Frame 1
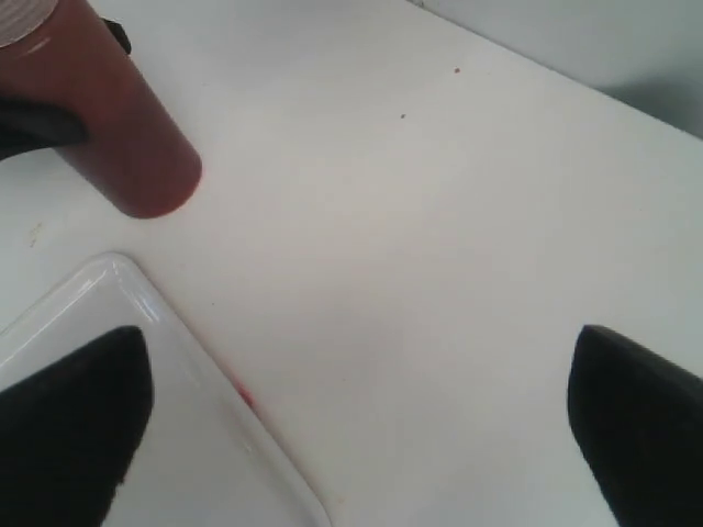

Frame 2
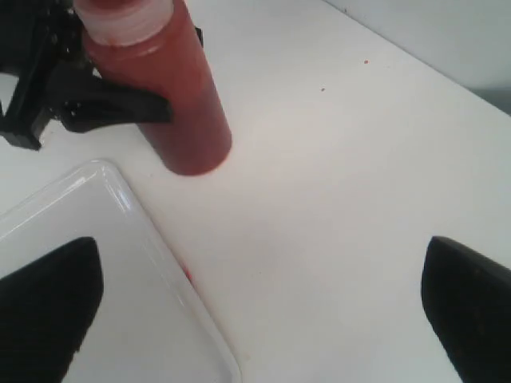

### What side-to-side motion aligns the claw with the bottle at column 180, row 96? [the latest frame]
49 millimetres left.

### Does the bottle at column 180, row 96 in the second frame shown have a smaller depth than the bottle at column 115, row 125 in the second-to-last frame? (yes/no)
Yes.

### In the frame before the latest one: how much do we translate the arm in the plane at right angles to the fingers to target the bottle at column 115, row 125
136 millimetres left, then 25 millimetres up.

